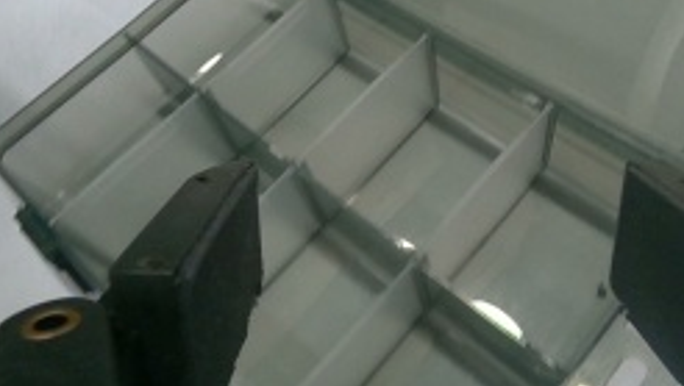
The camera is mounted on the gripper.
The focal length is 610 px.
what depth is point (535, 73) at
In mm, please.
Around 231 mm.

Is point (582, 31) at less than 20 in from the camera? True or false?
True.

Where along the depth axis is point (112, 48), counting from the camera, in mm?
Around 230 mm.

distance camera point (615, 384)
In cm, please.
Around 14.7 cm.

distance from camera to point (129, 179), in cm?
Around 20.7 cm.

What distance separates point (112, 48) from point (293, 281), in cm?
Around 11.1 cm.

